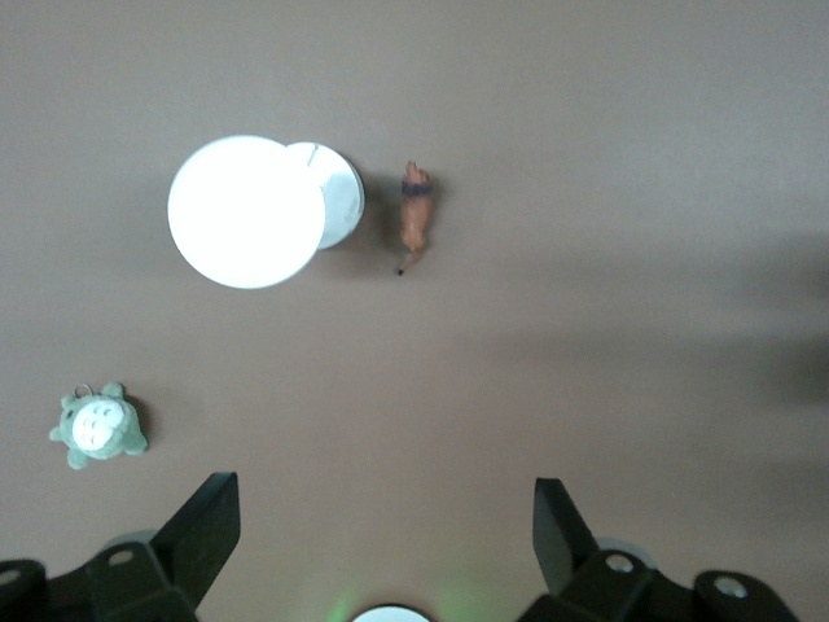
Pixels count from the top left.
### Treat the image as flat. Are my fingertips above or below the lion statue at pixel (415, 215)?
In the image, the fingertips are below the lion statue at pixel (415, 215).

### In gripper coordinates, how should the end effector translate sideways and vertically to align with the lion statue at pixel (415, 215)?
It's 6 mm to the right and 137 mm up in the gripper's frame.

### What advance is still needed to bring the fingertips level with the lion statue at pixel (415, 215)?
Still 392 mm.

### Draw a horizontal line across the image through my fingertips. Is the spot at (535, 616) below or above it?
In the image, the spot at (535, 616) is below the fingertips.

